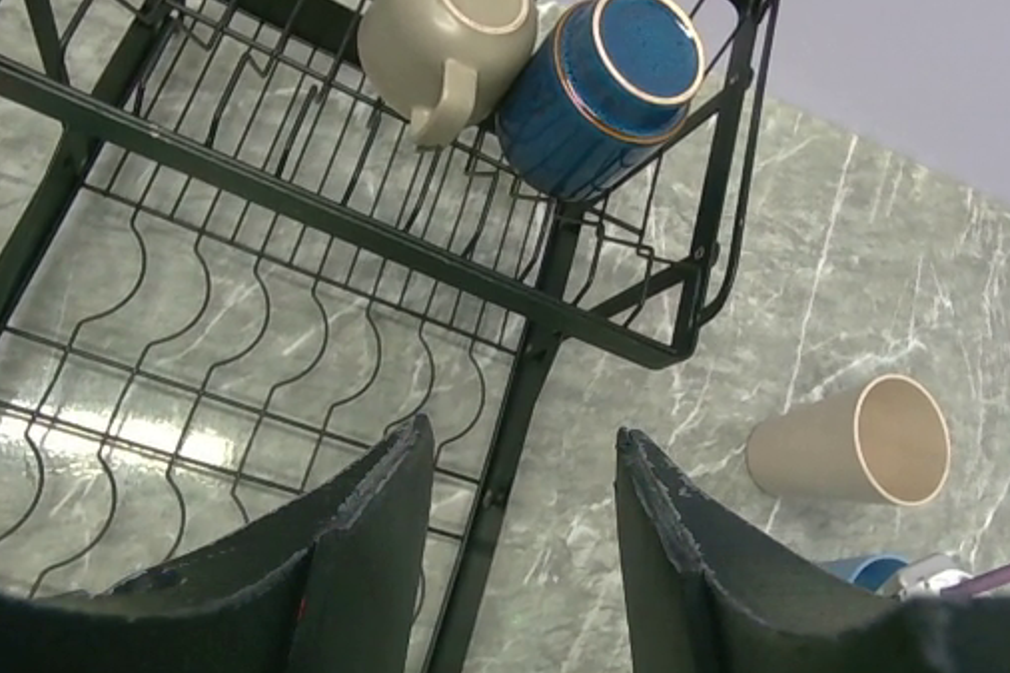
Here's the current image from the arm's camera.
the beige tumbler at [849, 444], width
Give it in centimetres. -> Around 7.6 centimetres, I'd say.
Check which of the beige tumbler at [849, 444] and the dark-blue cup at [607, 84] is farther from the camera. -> The beige tumbler, I'd say.
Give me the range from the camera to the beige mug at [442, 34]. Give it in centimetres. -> It's about 28.9 centimetres away.
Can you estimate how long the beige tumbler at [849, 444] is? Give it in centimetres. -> 14.1 centimetres.
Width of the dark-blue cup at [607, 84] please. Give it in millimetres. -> roughly 62 millimetres
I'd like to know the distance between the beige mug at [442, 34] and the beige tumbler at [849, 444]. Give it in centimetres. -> Just about 36.1 centimetres.
